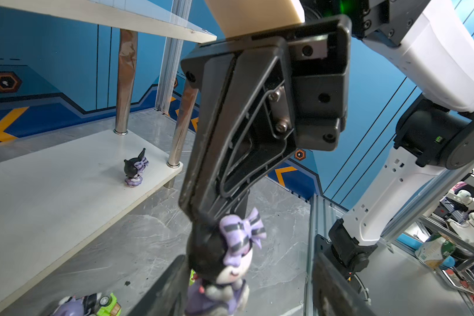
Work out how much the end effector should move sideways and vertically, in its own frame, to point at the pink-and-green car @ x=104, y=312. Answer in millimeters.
Shift 194 millimeters left and 211 millimeters down.
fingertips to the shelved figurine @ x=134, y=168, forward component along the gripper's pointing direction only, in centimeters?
The shelved figurine @ x=134, y=168: 25.0 centimeters.
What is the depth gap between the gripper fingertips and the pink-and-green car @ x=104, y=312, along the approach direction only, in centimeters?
Still 8.7 centimeters.
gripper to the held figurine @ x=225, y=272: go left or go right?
Left, as far as I can tell.
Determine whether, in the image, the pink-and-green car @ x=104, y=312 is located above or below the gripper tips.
The pink-and-green car @ x=104, y=312 appears below the gripper tips in the image.
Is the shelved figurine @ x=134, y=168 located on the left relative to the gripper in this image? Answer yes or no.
Yes
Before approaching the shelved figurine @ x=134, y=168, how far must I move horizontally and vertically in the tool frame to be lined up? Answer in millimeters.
You'd move 207 millimeters left and 99 millimeters down.
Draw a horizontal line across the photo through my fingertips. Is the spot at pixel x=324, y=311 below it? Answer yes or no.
Yes.
